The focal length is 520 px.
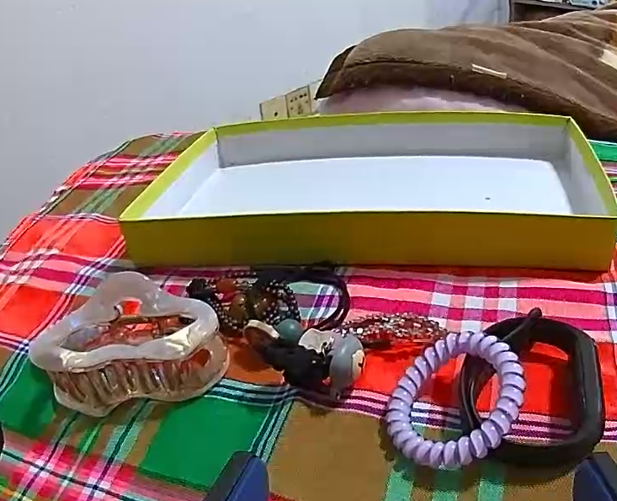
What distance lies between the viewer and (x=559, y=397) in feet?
0.578

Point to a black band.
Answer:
[586,402]

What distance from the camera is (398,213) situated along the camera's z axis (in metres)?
0.248

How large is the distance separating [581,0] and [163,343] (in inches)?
93.96

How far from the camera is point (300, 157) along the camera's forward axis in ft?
1.336

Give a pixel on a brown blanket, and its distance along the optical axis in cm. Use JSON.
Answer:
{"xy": [589, 74], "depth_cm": 57.7}

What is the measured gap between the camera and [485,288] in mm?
240

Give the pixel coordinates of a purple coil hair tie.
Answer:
[452, 398]

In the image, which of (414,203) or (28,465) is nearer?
(28,465)

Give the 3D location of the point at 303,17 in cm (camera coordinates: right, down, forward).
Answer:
(-3.9, -62.8, 130.4)

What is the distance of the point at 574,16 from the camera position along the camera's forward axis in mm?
957

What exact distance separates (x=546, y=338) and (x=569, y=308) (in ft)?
0.118

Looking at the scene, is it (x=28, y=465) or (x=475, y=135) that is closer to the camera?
(x=28, y=465)

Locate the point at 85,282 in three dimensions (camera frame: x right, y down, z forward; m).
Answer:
(-0.142, 0.015, 0.308)

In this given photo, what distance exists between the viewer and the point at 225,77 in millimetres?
1196

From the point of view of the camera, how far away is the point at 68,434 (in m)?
0.209

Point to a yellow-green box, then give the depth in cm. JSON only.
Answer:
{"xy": [370, 238], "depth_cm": 26.1}

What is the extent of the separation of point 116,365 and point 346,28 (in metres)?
1.430

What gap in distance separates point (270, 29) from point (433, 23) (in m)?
0.776

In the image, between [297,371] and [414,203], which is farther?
[414,203]

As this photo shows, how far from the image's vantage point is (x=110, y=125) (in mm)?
1012
